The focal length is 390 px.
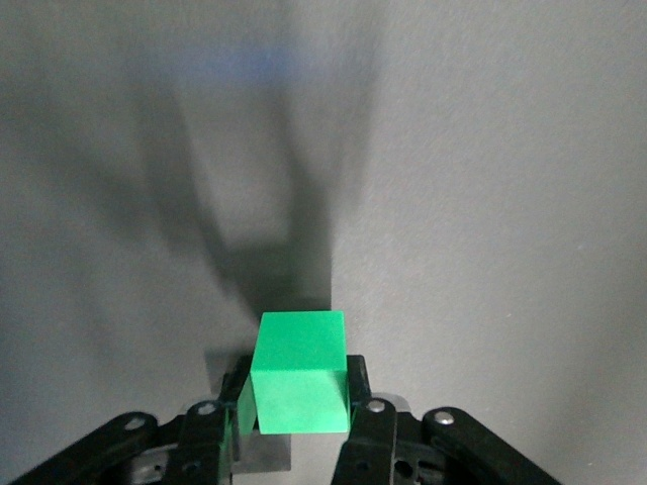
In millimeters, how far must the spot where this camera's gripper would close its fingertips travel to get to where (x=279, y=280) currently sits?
50

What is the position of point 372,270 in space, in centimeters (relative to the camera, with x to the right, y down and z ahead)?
(2.1, 1.1, 17.8)

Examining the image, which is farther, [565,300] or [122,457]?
[565,300]

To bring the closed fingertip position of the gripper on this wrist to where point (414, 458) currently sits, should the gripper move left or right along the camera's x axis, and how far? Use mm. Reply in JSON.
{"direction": "right", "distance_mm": 34}

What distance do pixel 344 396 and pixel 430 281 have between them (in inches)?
2.78

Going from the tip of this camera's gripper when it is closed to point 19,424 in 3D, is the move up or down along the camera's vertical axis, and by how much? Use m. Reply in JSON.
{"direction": "down", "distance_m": 0.033}

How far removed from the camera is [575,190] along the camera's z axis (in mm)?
167

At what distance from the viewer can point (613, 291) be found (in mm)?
198

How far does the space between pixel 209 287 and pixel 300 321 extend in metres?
0.045

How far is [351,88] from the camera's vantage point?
0.139 metres

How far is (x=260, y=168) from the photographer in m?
0.150

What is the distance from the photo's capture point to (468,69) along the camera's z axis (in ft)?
0.456

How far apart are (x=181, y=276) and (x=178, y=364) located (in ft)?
0.175

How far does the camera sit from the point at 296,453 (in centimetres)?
23.9

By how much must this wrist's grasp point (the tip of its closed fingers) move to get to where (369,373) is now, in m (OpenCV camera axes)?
(0.033, 0.006, 0.047)

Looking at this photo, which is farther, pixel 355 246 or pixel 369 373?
pixel 369 373

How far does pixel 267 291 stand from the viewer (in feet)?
0.587

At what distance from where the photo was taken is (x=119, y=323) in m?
0.181

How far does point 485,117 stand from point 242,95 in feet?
0.298

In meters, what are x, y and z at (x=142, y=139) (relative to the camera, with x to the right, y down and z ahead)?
(-0.067, -0.039, 0.141)

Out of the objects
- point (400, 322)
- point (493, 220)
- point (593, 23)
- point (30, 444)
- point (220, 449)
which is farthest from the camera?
point (30, 444)

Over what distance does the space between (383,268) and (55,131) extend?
13.8cm

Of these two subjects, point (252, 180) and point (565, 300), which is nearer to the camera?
point (252, 180)

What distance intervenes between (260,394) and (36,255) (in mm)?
109

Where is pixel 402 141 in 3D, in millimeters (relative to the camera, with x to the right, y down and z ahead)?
(29, -40, 150)

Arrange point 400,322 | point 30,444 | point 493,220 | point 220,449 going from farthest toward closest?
1. point 30,444
2. point 400,322
3. point 493,220
4. point 220,449

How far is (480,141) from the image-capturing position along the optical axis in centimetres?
15.3
